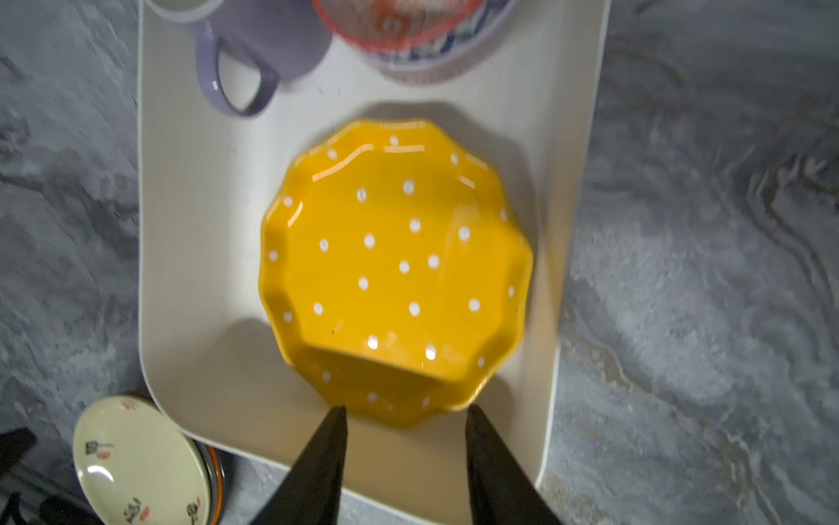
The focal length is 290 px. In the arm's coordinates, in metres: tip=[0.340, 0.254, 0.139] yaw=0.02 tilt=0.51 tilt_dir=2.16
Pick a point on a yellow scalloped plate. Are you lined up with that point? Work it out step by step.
Yellow scalloped plate: at (390, 273)
Where the gripper would land: (449, 324)
Offset right in the picture ≈ -0.042 m
Offset up in the picture ≈ 0.033 m
Picture right, in the arm's axes = (cos(yaw), sin(yaw)) = (cos(0.02), sin(0.02)) = (1.000, 0.020)
Picture up, in the arm's axes = (-sin(yaw), cos(yaw)) = (-0.020, 1.000)
Move = offset right × picture right + offset up × picture up = -0.042 × (1.000, 0.020) + 0.033 × (-0.020, 1.000) = (-0.043, 0.032) m
Goal = tip + move = (0.340, 0.254) + (-0.043, 0.032) = (0.297, 0.286) m
Length of the move = √((-0.043)² + 0.032²) = 0.054 m
Lined up (within 0.02 m)? 0.054 ≥ 0.02, so no
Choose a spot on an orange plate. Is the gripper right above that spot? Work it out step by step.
Orange plate: at (216, 478)
Where the gripper would land: (449, 324)
Offset right in the picture ≈ -0.208 m
Offset up in the picture ≈ -0.147 m
Picture right, in the arm's axes = (cos(yaw), sin(yaw)) = (cos(0.02), sin(0.02)) = (1.000, 0.020)
Picture up, in the arm's axes = (-sin(yaw), cos(yaw)) = (-0.020, 1.000)
Move = offset right × picture right + offset up × picture up = -0.208 × (1.000, 0.020) + (-0.147) × (-0.020, 1.000) = (-0.205, -0.151) m
Goal = tip + move = (0.340, 0.254) + (-0.205, -0.151) = (0.135, 0.103) m
Length of the move = √((-0.205)² + (-0.151)²) = 0.255 m
Lined up (within 0.02 m)? 0.255 ≥ 0.02, so no
